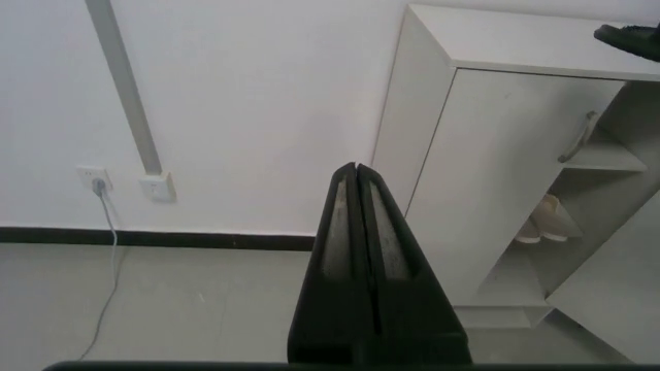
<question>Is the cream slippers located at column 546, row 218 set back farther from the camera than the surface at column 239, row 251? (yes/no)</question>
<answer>No.</answer>
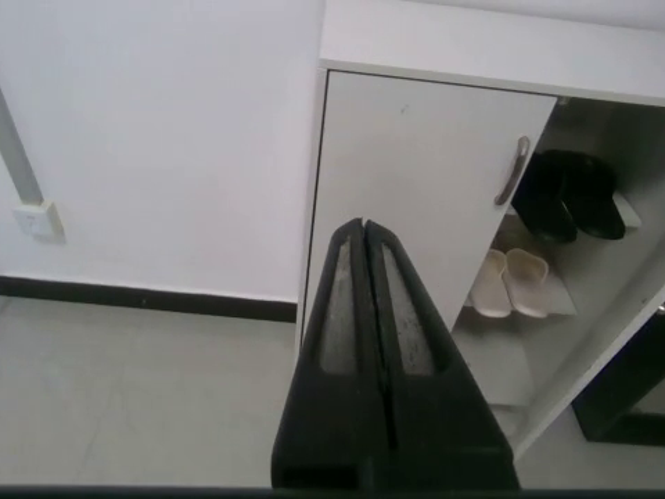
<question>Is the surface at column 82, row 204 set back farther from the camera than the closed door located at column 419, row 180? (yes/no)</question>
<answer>Yes.</answer>
